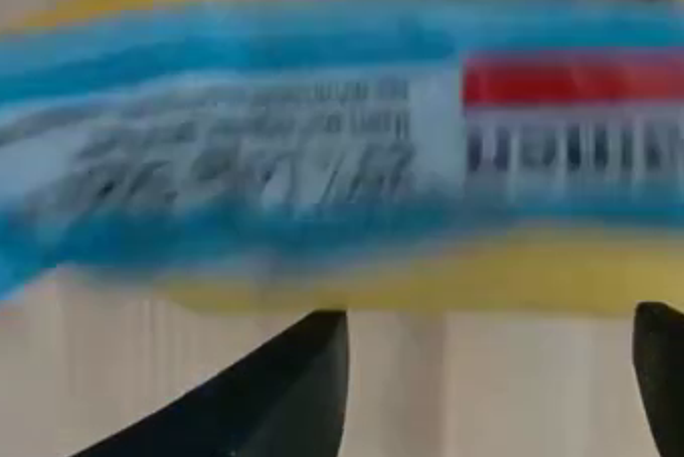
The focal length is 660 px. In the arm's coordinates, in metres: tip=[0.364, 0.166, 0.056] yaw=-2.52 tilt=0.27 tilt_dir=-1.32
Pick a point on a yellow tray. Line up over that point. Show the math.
Yellow tray: pixel (463, 276)
Where the gripper would land: (454, 262)
Error right in the picture ≈ 0.002 m
Error up in the picture ≈ -0.004 m
Picture right, in the arm's axes = (cos(yaw), sin(yaw)) = (cos(-2.52), sin(-2.52)) = (-0.813, -0.582)
Picture up, in the arm's axes = (-sin(yaw), cos(yaw)) = (0.582, -0.813)
Move = error right · picture right + error up · picture up = 0.002 · (-0.813, -0.582) + (-0.004) · (0.582, -0.813) = (-0.004, 0.002) m
New position = tip + move = (0.364, 0.166) + (-0.004, 0.002) = (0.360, 0.168) m
Length of the move = √((-0.004)² + 0.002²) = 0.004 m
Lined up before the move (within 0.02 m)? 0.004 < 0.02, so yes
